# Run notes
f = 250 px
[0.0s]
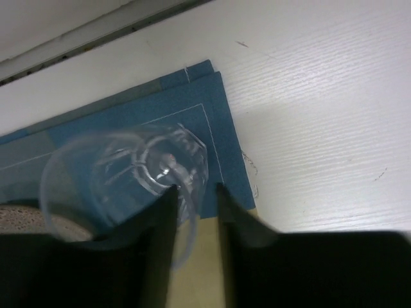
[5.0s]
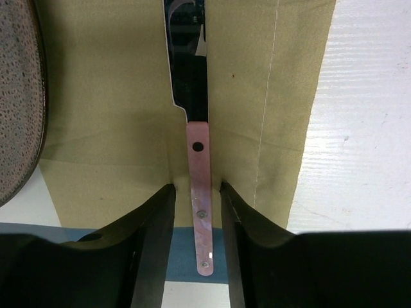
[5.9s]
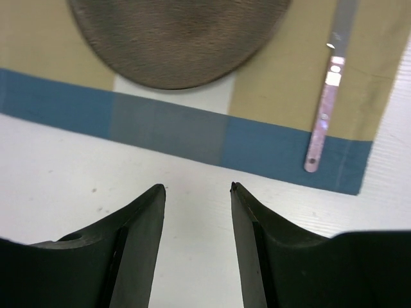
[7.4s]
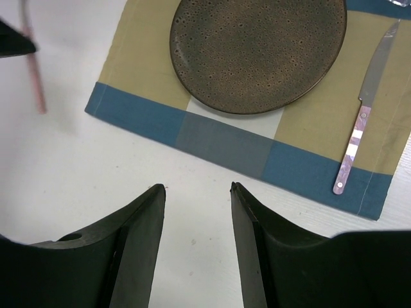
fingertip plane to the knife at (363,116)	15.9 cm.
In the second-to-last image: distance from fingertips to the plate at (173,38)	18.9 cm.
